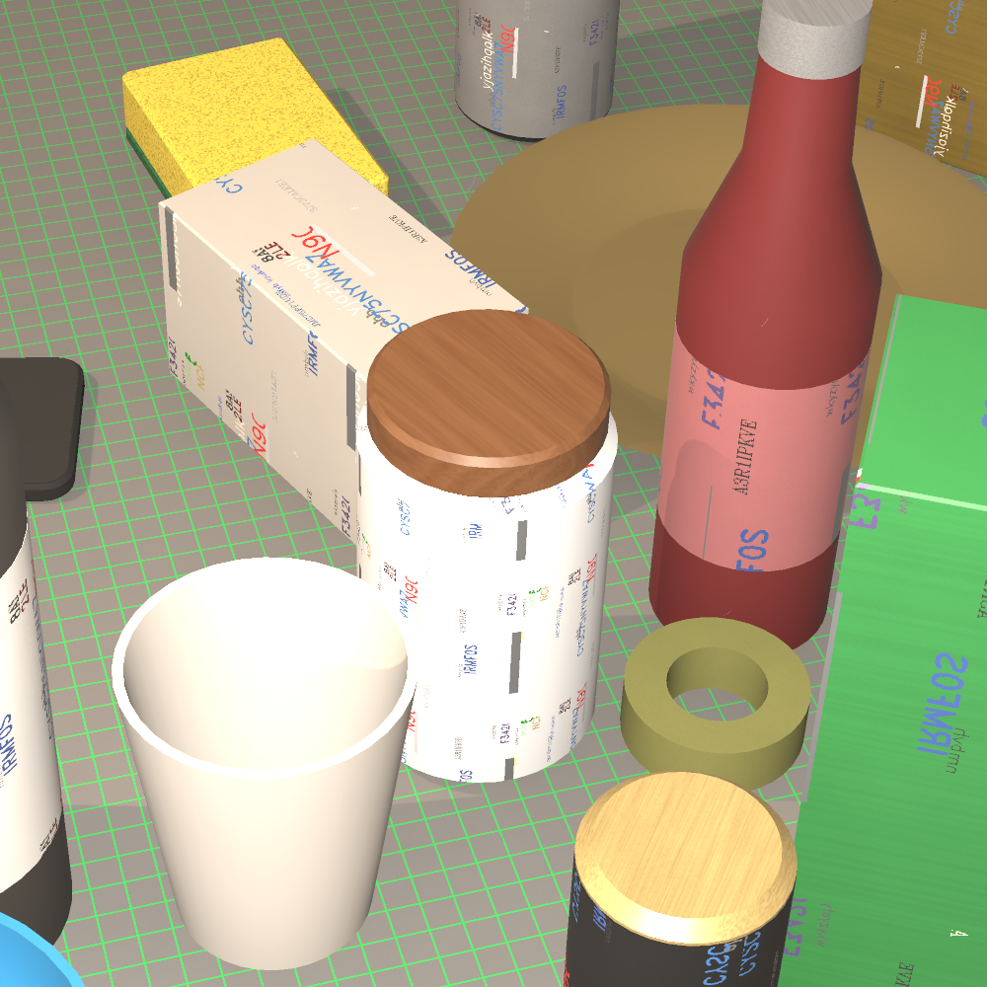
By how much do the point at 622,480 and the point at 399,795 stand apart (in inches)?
6.50

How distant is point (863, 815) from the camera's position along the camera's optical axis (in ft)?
2.161

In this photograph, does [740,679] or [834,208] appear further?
[740,679]

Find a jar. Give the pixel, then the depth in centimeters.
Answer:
(490,533), 72.3 centimeters

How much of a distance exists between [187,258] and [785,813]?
0.925ft

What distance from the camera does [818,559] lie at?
0.826 m

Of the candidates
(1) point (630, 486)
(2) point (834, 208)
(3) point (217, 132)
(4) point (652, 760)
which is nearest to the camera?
(2) point (834, 208)

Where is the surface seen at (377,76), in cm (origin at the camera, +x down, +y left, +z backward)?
(-17.6, 4.9, -109.1)

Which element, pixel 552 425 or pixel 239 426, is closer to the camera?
pixel 552 425

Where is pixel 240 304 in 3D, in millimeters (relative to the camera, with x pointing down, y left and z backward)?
(-64, 85, -873)

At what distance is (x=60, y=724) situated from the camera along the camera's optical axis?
2.671ft

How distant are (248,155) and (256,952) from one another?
1.192 ft

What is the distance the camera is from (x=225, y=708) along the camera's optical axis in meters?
0.756

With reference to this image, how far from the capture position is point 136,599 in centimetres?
85.6

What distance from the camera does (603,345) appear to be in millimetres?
956

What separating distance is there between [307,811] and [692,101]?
19.21 inches

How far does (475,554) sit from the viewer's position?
729 mm

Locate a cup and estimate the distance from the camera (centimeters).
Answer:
[268, 705], 76.0 centimeters

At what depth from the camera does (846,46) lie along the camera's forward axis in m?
0.707
